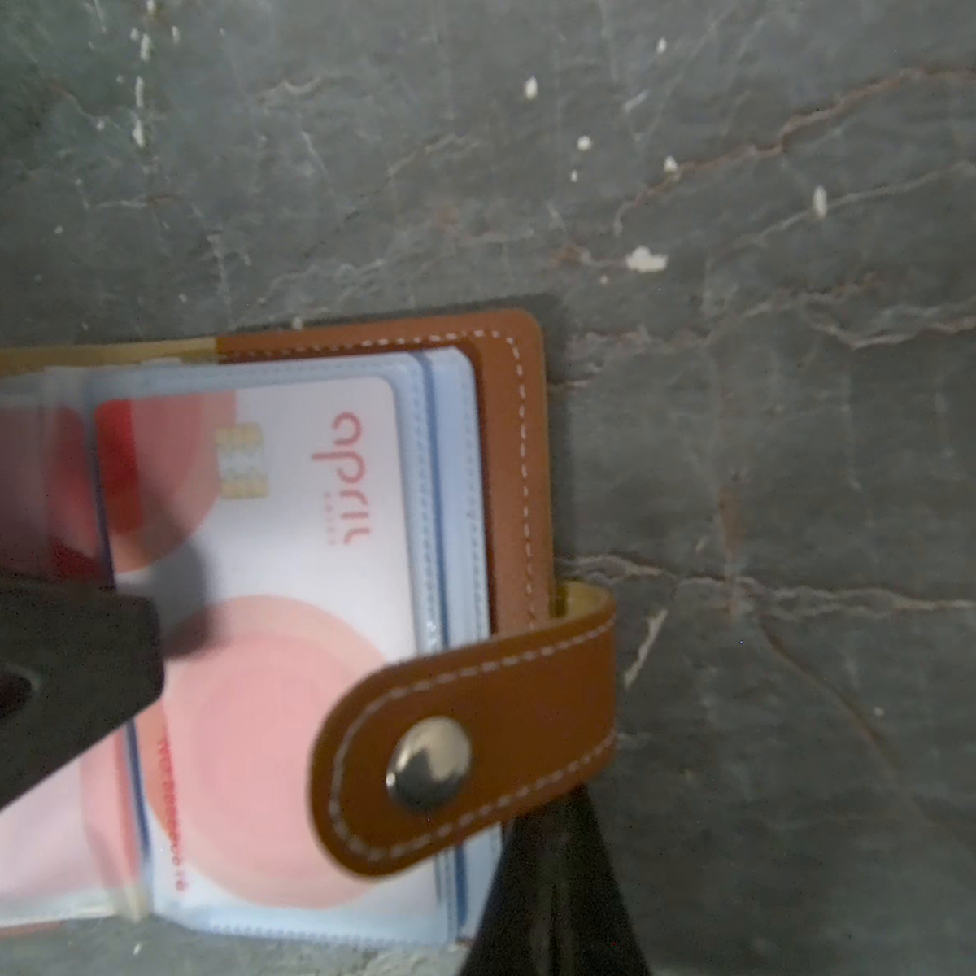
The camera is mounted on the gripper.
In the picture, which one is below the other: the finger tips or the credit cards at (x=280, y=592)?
The finger tips.
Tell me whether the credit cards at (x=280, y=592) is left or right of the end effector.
Left.
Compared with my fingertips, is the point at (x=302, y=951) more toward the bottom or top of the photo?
Bottom.
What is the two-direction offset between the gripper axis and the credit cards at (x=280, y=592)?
Left 0.044 m, up 0.033 m.
